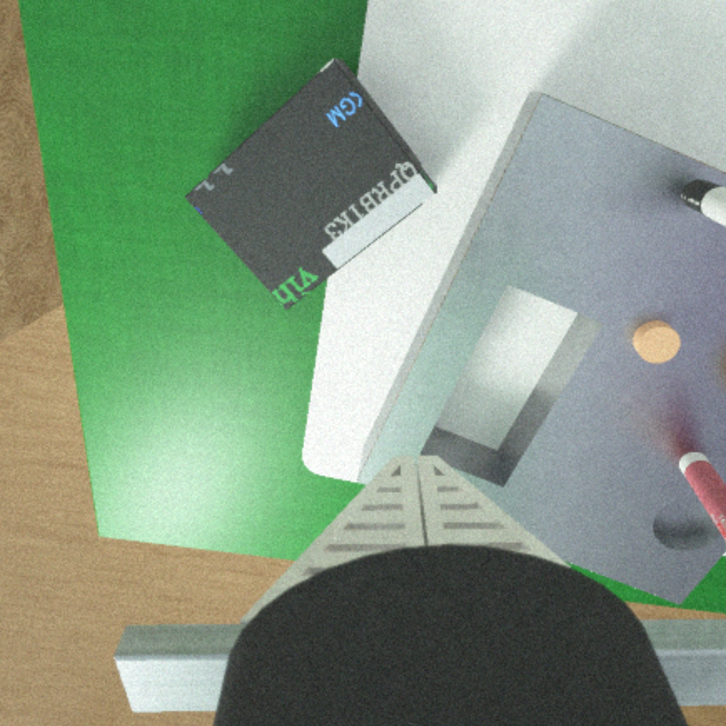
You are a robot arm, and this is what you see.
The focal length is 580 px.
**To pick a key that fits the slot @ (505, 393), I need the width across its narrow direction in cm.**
approximately 4.3 cm

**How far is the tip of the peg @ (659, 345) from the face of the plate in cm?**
approximately 0.6 cm

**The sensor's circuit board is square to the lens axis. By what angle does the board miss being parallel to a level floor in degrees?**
approximately 28°

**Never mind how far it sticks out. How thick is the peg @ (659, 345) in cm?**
approximately 1.6 cm

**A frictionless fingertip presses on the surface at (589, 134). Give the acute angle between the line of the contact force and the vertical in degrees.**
approximately 0°

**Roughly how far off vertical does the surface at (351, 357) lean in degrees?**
approximately 90°

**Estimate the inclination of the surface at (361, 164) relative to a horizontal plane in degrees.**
approximately 0°

